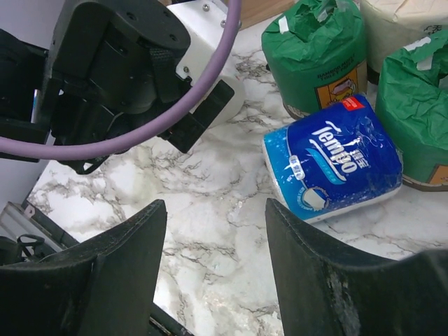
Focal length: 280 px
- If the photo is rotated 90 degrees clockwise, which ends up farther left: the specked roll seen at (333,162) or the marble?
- the marble
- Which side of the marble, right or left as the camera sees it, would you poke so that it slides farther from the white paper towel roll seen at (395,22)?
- right
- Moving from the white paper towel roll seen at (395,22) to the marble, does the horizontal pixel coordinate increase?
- no
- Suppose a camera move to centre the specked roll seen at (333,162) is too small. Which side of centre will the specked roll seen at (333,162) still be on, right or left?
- right
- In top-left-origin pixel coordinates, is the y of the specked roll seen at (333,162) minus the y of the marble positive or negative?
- negative
